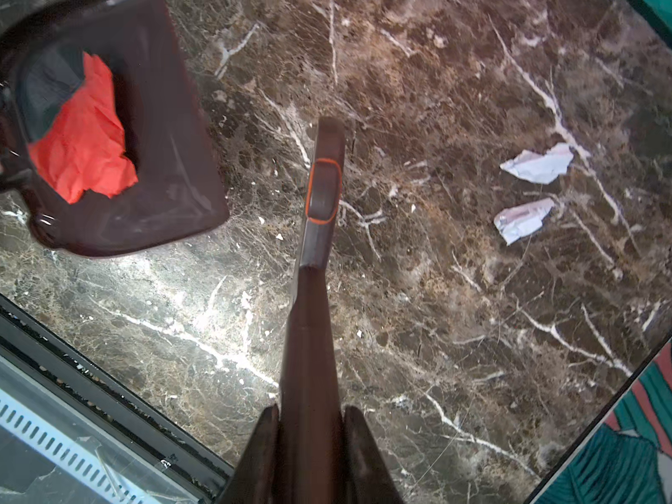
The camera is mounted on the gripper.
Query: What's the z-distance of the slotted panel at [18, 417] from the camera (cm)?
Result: Close to 30 cm.
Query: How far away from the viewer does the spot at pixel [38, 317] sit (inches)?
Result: Roughly 12 in.
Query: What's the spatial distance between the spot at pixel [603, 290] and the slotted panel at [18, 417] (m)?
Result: Looks like 0.75 m.
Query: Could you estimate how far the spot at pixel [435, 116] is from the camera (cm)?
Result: It's about 35 cm away.
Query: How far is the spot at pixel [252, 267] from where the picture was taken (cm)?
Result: The depth is 33 cm.
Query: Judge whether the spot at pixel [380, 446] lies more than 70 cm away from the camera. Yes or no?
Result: No
